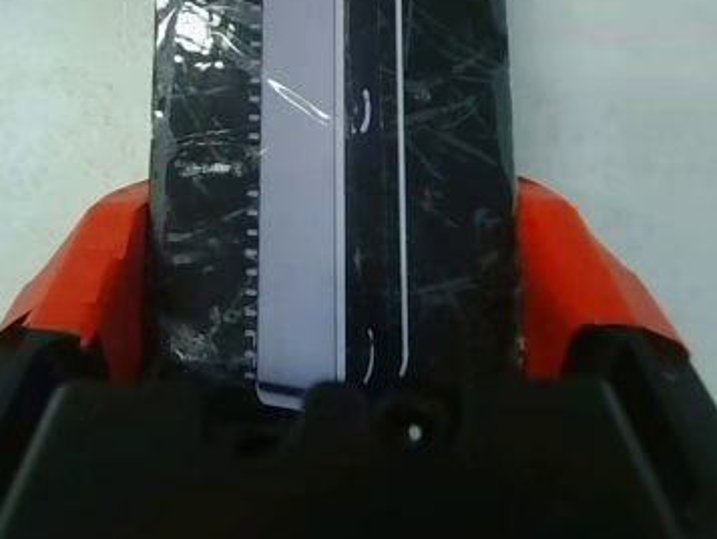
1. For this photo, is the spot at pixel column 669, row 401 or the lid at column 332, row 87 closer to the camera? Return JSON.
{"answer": "spot at pixel column 669, row 401"}
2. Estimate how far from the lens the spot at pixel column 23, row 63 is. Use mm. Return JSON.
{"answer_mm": 114}
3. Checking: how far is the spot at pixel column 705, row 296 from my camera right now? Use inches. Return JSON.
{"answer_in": 4.7}
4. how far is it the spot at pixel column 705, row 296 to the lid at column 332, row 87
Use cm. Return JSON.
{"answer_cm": 8.2}
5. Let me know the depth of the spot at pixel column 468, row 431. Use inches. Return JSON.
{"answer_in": 2.2}
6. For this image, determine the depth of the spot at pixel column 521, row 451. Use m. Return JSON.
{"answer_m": 0.055}
